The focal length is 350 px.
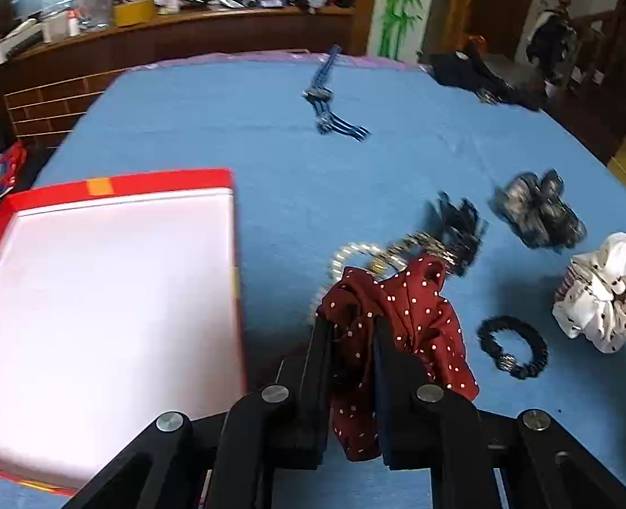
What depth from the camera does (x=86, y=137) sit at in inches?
15.76

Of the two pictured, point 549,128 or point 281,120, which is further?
point 549,128

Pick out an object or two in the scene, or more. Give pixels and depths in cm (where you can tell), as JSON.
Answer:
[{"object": "red-rimmed white tray", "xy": [92, 277], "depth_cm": 24.3}, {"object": "bead bracelets", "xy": [372, 256]}, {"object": "dark-red polka-dot fabric scrunchie", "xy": [405, 310], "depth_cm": 12.3}]

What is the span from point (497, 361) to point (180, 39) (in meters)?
0.859

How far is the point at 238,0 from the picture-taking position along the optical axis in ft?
2.156

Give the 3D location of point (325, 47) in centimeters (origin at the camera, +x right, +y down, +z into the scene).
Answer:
(1.9, -51.1, 74.5)

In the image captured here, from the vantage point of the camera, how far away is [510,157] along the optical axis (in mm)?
423

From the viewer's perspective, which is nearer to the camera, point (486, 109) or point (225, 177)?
point (225, 177)

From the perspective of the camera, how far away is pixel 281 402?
0.080 meters

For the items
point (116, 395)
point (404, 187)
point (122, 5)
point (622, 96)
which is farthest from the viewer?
point (622, 96)

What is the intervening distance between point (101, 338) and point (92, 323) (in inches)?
0.62

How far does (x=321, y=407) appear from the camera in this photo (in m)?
0.080

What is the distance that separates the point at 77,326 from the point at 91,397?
58 mm

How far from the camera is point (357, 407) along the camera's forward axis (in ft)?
0.353

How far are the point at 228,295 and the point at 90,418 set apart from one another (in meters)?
0.138

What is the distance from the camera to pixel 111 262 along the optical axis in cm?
25.5

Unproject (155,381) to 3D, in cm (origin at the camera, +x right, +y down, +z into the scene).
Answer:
(-10.5, 8.4, 19.9)

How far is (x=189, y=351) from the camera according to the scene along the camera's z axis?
216 mm
